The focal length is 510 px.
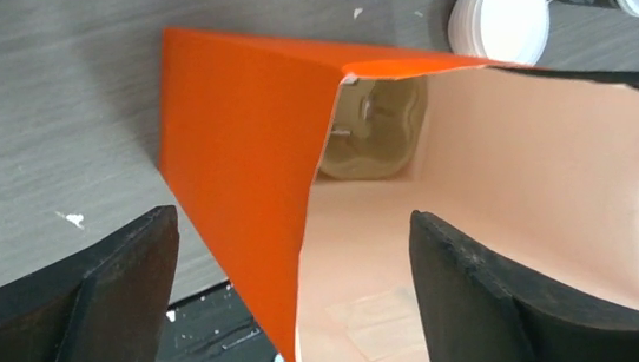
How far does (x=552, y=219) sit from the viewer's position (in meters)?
0.323

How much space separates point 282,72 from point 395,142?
0.920ft

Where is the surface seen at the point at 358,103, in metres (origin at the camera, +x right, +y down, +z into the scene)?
(0.033, -0.066, 0.431)

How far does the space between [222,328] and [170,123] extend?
0.678 feet

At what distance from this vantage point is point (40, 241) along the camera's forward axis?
0.366m

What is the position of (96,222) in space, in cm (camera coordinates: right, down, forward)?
(-17.0, 3.1, 38.1)

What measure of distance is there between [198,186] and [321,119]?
14.4 centimetres

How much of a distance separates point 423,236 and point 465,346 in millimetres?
35

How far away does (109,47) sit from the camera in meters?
0.350

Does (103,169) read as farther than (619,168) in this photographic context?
Yes

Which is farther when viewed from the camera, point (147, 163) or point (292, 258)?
point (147, 163)

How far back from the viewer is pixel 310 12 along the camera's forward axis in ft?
1.353

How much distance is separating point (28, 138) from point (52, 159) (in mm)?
21

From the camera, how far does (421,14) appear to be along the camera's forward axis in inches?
18.23

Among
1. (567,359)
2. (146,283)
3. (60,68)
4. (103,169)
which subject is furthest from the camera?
(103,169)

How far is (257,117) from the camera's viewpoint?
188 mm

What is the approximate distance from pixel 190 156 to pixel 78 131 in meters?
0.124

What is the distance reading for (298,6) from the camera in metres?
0.407

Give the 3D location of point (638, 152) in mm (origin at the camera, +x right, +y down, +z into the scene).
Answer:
(170, -15, 275)

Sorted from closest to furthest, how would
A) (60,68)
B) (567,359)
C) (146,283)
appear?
(567,359) → (146,283) → (60,68)

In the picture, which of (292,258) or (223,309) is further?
(223,309)

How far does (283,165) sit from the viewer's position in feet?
0.543

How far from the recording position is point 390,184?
0.433m
